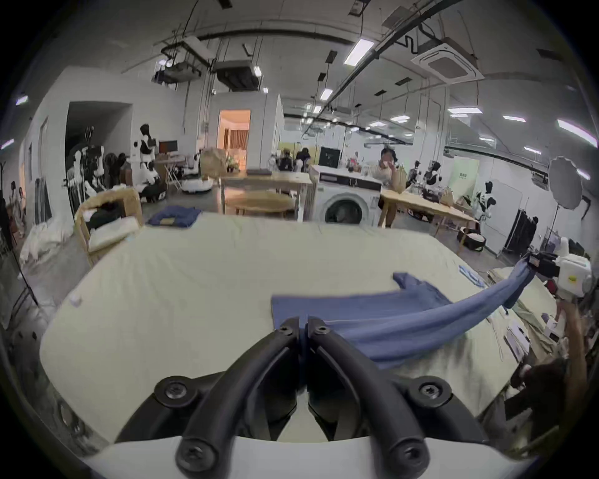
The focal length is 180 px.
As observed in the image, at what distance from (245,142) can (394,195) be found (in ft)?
17.852

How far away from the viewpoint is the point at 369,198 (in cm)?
146.0

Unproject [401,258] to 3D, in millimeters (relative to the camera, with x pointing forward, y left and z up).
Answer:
(788, -502, -93)

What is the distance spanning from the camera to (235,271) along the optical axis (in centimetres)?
55.4

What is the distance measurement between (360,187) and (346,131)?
649.3 cm

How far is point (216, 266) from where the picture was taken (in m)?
0.561

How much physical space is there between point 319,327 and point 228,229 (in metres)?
0.821

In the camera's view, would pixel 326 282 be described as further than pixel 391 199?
No

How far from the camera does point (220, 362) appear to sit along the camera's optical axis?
0.286m

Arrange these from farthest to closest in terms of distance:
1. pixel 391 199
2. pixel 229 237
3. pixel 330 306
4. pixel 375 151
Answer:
pixel 375 151
pixel 391 199
pixel 229 237
pixel 330 306

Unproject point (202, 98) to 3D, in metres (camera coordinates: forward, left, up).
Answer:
(3.845, 3.068, 4.469)

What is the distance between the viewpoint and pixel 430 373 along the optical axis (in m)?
0.280

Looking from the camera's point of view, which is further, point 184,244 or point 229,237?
point 229,237

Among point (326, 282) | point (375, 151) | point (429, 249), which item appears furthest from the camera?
point (375, 151)

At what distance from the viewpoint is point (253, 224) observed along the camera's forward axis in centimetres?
92.5

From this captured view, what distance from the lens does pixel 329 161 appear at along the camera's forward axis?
6.895 metres

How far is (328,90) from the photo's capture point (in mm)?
4806

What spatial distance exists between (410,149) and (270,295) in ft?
24.584

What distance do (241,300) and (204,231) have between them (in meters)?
0.474

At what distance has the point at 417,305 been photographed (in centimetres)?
48.9

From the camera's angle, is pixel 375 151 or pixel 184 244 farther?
pixel 375 151

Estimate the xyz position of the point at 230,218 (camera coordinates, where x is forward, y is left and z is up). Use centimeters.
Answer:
(95.5, 39.6, 12.6)

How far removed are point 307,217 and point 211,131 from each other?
5.627 m
